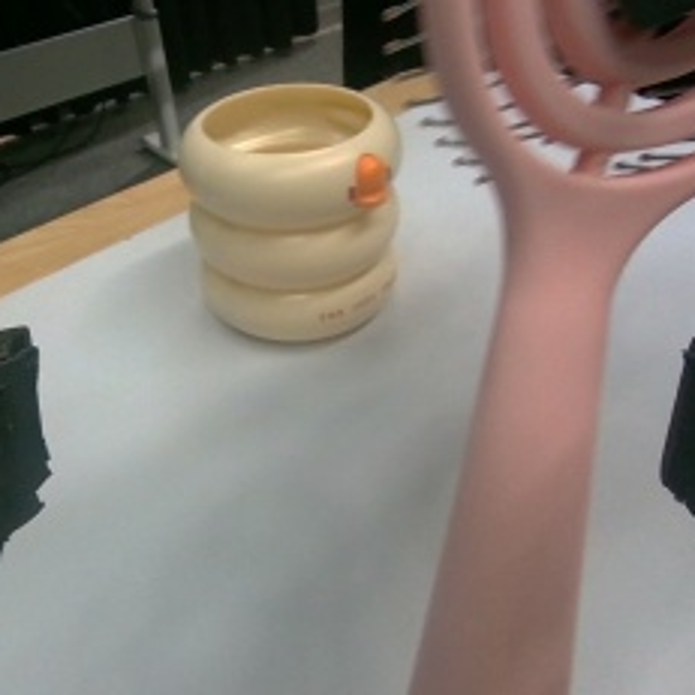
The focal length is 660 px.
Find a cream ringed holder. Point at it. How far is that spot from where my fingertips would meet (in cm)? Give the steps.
Where the fingertips would meet: at (347, 378), depth: about 11.4 cm
Cream ringed holder: at (296, 215), depth: about 27.4 cm
Forward = object depth - fingertip depth = 27.4 - 11.4 = 16.0 cm
Right of the fingertips: about -0.8 cm
Down from the fingertips: about -5.8 cm
Distance = sqrt(forward^2 + right^2 + down^2) = sqrt(16.0^2 + (-0.8)^2 + (-5.8)^2) = 17.0 cm
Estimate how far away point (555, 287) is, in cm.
12.0
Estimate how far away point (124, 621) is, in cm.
22.4
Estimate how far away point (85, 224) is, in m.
0.470
